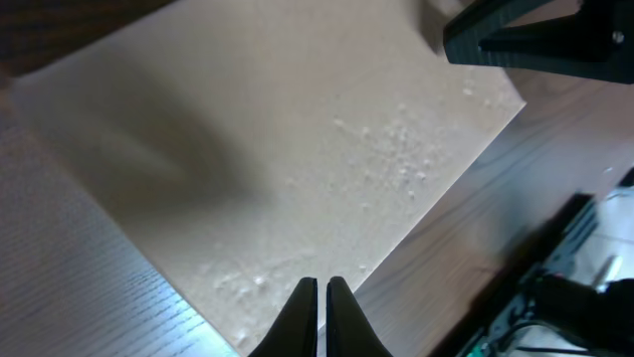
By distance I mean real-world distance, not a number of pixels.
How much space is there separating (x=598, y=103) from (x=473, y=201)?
0.33 m

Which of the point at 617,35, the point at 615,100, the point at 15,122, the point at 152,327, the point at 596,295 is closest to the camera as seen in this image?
the point at 617,35

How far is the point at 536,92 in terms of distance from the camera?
42.7 centimetres

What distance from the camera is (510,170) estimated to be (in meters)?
0.41

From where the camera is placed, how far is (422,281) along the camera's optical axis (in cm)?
35.4

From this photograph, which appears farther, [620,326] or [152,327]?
[620,326]

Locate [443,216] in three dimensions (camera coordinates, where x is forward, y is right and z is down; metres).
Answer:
(0.360, 0.141, 0.042)

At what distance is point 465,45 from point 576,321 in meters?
0.38

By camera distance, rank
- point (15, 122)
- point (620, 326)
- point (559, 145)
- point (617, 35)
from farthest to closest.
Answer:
point (559, 145), point (620, 326), point (15, 122), point (617, 35)

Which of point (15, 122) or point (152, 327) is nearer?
point (15, 122)

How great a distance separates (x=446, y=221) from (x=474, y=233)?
0.186ft

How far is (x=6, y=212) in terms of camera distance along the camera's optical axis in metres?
0.18

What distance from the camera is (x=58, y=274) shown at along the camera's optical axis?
0.20 meters

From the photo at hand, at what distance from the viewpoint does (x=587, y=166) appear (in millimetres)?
520

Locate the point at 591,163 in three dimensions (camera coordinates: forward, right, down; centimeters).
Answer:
(52.5, 45.0, -2.5)

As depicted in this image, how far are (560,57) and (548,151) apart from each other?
389 mm

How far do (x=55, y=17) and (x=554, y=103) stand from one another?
0.55 m

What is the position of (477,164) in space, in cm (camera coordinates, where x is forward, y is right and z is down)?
(38.0, 18.9, -1.7)

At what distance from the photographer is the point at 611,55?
0.13m

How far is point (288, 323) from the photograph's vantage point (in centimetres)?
6.7

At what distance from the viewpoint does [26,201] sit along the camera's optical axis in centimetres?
18.6

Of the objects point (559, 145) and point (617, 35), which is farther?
point (559, 145)

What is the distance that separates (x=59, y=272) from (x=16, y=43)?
0.13m
